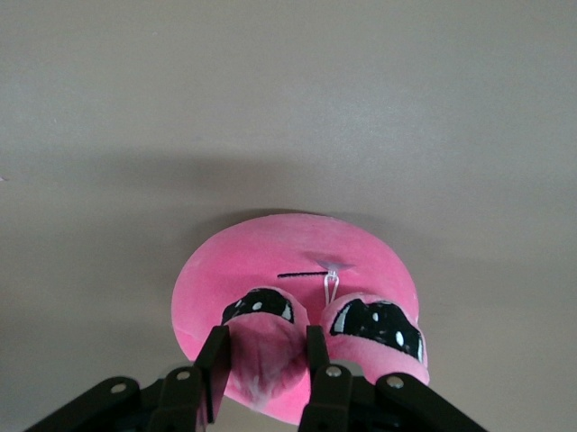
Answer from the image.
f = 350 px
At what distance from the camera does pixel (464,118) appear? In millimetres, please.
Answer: 303 mm
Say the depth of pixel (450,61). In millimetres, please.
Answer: 294 mm
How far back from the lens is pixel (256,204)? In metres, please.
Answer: 0.319 m
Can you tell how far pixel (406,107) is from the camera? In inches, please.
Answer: 11.9 in
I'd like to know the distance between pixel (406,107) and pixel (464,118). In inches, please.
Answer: 2.1 in
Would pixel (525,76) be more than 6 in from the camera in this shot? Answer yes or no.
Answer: yes
